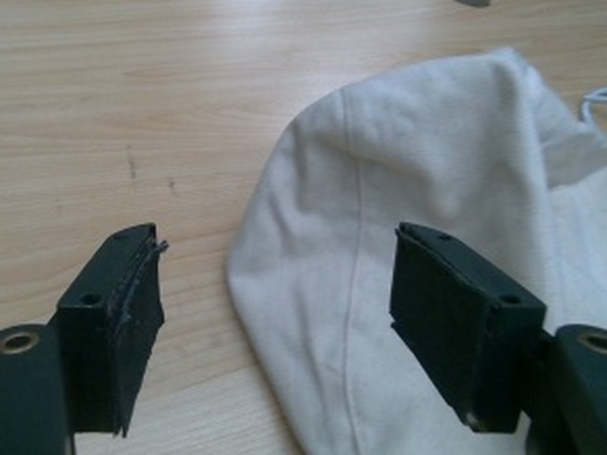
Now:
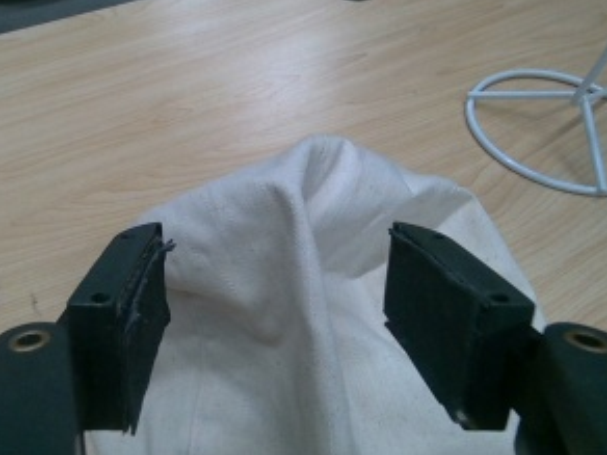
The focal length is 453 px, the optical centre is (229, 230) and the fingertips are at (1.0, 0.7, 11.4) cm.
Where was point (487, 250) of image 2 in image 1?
out of view
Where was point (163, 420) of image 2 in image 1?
[315, 289]
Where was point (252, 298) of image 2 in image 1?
[443, 172]
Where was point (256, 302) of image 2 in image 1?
[445, 178]
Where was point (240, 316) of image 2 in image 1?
[420, 192]
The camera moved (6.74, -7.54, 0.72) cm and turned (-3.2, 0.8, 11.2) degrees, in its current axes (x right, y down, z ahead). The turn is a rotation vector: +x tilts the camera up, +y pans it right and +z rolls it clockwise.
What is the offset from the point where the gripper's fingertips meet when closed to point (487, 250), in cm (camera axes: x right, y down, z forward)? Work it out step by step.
In image 1: out of view, so can't triangulate
Depth by eye ≈ 23.3 cm
Right of the camera = (x - centre x) × depth / focal length = (487 - 229) × 23.3 / 453 = 13.3 cm
Down from the camera = (y - centre y) × depth / focal length = (250 - 230) × 23.3 / 453 = 1.0 cm
From the fingertips = (right, down, depth) - fingertips = (13.3, 1.0, 23.3) - (1.0, 0.7, 11.4) = (12.3, 0.3, 11.9) cm
Between the fingers? no
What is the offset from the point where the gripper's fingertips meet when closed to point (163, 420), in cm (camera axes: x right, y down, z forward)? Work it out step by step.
In image 1: (315, 289)
Lens distortion: small
With the camera's turn undone = (315, 289) rotated by (3.2, -0.8, -11.2) degrees = (315, 246)
Disparity in y = 246 - 420 = -174 px
Pixels from centre = 246 - 230 = 16 px
Depth = (focal length × move down - pixels from centre × move ahead) / disparity = (453 × (-7.54) - 16 × 0.72) / (-174) = (-3415.62 - 11.52) / (-174) = -3427.14 / (-174) = 19.7 cm
Right of the camera = (x - centre x) × depth / focal length = (163 - 229) × 19.7 / 453 = -2.9 cm
Down from the camera = (y - centre y) × depth / focal length = (420 - 230) × 19.7 / 453 = 8.3 cm
From the fingertips = (right, down, depth) - fingertips = (-2.9, 8.3, 19.7) - (1.0, 0.7, 11.4) = (-3.9, 7.6, 8.3) cm
Between the fingers? no
